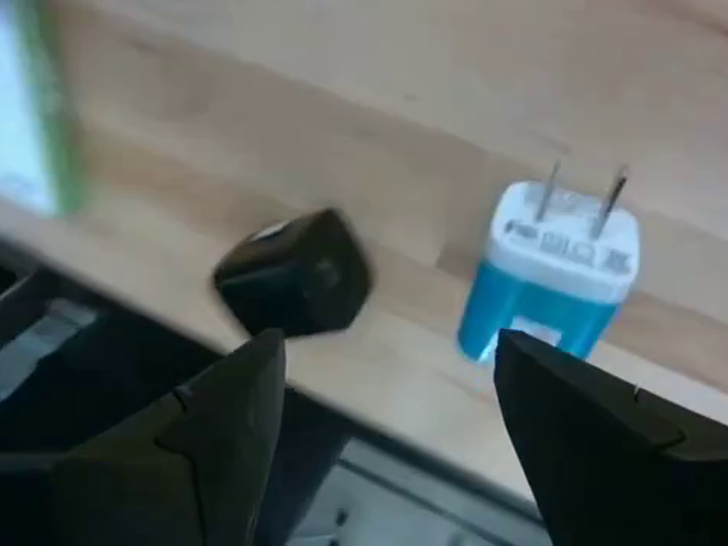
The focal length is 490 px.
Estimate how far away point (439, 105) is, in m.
0.128
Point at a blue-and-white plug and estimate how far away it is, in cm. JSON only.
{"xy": [552, 273], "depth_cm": 11.2}
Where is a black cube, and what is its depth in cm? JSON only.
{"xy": [296, 273], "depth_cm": 14.4}
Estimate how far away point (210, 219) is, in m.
0.191
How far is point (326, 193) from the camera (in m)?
0.160
